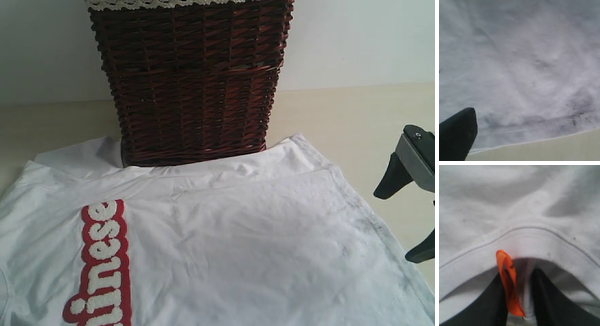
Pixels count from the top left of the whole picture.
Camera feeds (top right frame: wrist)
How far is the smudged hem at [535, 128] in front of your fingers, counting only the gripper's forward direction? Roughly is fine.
The smudged hem at [535, 128] is 0.06 meters ahead.
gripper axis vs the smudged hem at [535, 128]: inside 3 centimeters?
no
